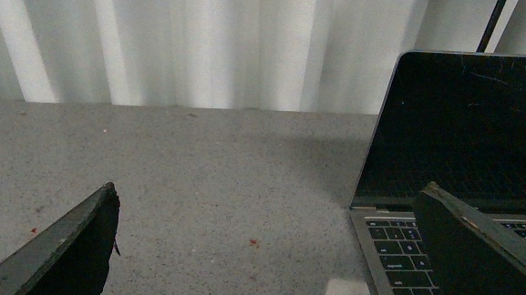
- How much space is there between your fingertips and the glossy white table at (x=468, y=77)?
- Not visible.
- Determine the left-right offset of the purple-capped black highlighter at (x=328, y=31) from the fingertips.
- No purple-capped black highlighter in view.
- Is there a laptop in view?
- Yes.
